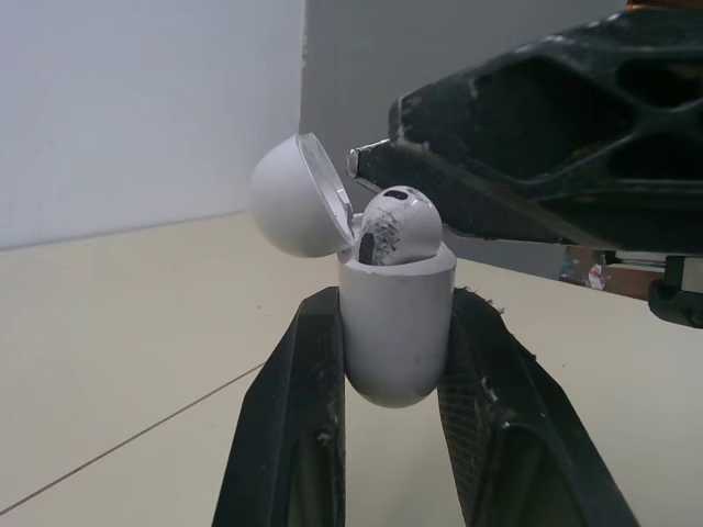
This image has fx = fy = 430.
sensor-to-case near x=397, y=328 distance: 3 inches
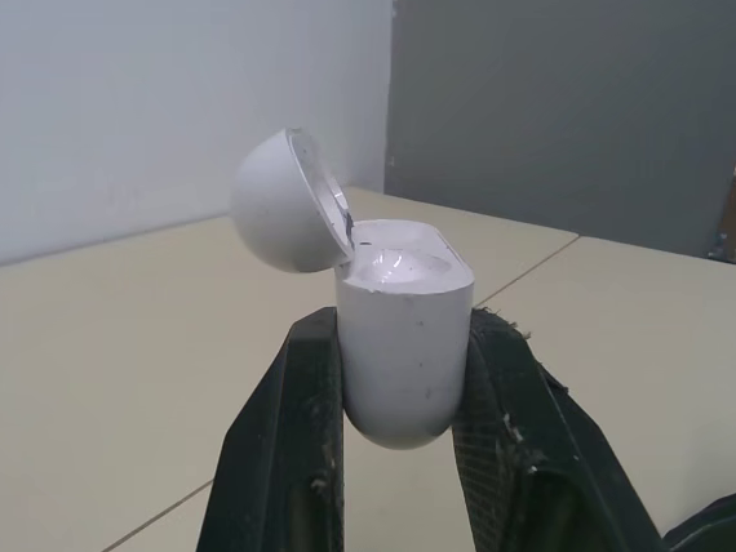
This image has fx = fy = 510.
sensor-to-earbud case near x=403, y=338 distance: 3 inches
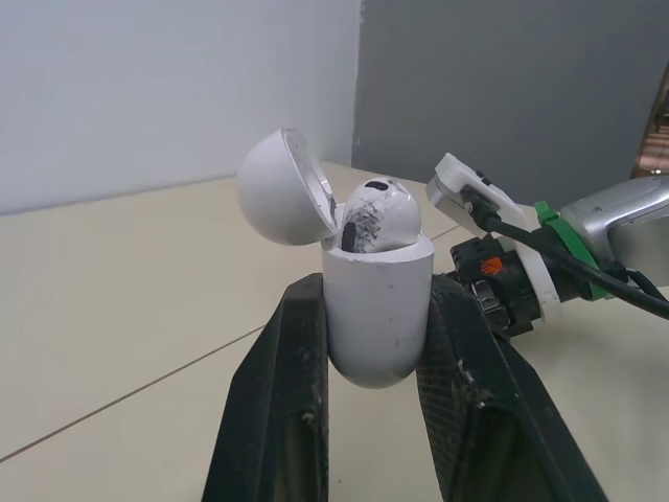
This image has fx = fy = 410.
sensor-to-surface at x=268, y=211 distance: 3 inches
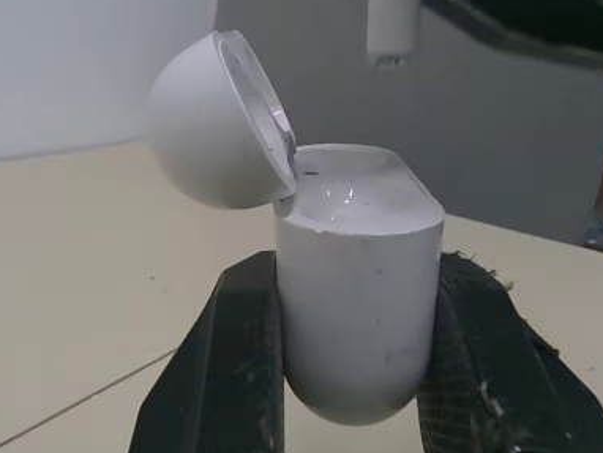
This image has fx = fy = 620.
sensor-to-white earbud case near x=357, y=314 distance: 3 inches
